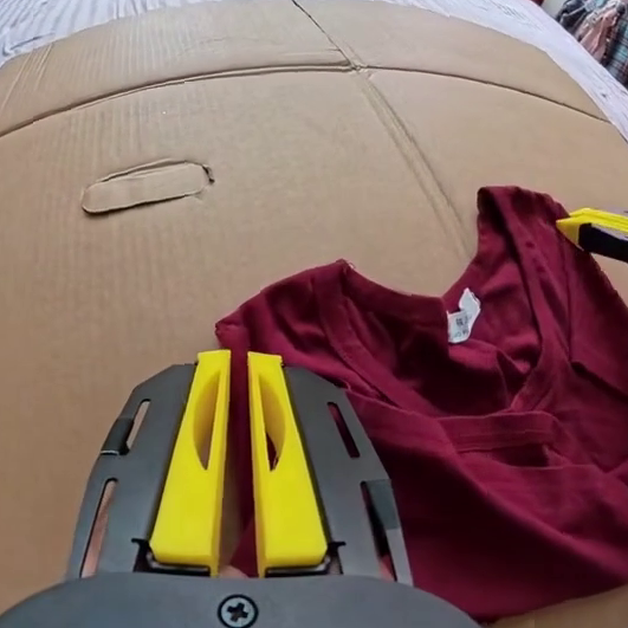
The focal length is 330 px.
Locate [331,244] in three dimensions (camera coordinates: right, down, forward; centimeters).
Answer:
(1.4, -5.0, 24.3)

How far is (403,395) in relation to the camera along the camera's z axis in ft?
0.699

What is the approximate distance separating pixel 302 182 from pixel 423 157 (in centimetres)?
12.9

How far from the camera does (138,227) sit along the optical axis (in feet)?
0.729

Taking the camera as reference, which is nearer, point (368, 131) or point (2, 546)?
point (2, 546)

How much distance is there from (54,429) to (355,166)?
1.010 ft

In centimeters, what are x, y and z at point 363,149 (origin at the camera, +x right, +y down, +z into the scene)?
(5.0, -14.8, 28.9)

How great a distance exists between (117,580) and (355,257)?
23.0 centimetres

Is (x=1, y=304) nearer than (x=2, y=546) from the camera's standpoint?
No

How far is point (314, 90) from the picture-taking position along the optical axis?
31.6 cm

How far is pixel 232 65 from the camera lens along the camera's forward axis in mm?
315

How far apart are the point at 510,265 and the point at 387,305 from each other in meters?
0.130

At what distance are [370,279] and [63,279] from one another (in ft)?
0.735

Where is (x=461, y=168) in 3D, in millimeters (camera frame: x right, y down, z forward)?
(150, -142, 307)

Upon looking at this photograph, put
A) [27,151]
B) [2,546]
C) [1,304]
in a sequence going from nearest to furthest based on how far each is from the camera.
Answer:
[2,546]
[1,304]
[27,151]

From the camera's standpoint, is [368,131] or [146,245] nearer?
[146,245]

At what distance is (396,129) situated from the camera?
0.311m

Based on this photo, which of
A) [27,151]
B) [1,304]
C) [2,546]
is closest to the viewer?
[2,546]

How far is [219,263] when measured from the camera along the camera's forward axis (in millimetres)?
222

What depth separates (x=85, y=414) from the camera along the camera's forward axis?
167mm

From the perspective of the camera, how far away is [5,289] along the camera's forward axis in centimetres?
18.4

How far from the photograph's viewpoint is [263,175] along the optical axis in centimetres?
25.8
